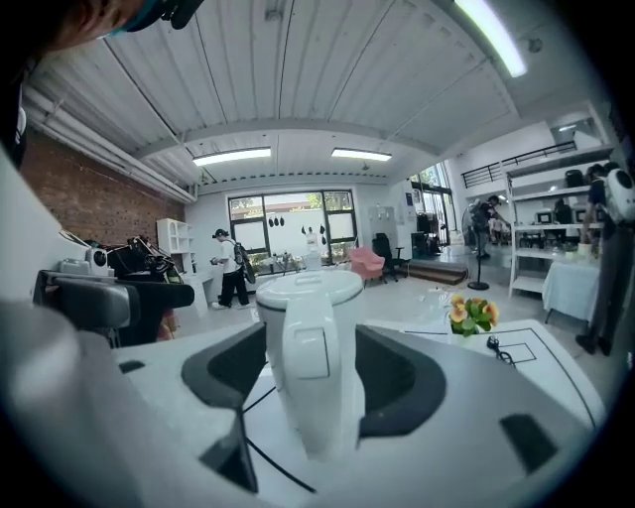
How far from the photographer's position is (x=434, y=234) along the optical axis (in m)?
4.23

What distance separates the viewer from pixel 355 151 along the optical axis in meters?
2.10

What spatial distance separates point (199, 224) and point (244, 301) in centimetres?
221.0

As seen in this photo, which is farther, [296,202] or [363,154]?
[296,202]

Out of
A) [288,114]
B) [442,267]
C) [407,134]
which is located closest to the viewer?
[288,114]

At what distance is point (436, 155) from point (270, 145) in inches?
133.72

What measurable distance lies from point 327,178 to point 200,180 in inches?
123.08

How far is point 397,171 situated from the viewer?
139.95 inches

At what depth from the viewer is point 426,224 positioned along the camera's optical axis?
4198mm

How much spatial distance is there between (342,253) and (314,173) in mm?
2322

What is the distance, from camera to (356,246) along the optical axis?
170.63 inches

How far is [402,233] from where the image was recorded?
382.7cm

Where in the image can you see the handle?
(309,362)

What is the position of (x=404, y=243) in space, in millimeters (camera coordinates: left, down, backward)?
(-2677, -290, -3834)

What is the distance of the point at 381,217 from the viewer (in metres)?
3.67

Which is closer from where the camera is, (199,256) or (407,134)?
(407,134)

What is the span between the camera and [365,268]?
9.697ft

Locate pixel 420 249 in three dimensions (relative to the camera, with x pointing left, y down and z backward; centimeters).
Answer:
(-338.6, -13.1, -399.7)
